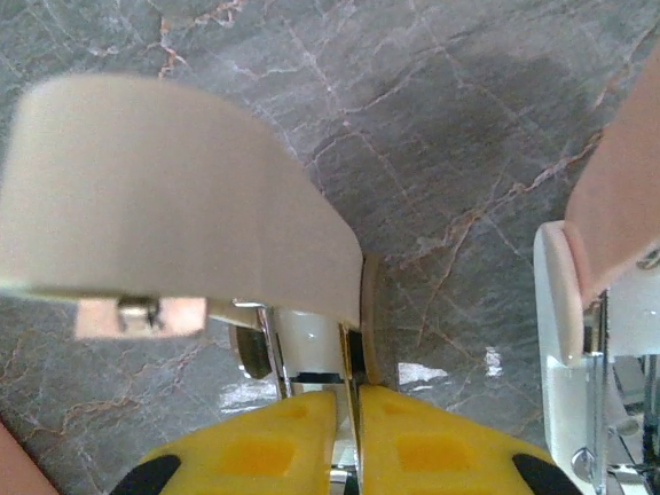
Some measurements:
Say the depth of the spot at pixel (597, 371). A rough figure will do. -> Roughly 8cm
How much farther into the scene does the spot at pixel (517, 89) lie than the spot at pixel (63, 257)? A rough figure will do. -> Roughly 5cm
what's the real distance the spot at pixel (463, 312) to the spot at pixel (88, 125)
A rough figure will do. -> Roughly 8cm
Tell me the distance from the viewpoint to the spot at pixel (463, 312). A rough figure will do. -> Roughly 10cm
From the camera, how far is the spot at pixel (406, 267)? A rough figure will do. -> Roughly 10cm
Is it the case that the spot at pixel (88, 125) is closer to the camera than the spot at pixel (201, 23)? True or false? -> True
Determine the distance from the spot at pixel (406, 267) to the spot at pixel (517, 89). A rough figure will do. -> Roughly 4cm
